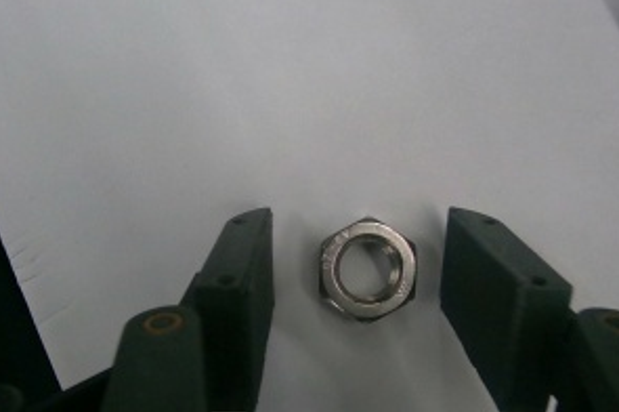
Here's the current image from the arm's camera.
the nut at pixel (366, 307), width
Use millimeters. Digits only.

21

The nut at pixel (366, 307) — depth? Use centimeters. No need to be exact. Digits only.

10

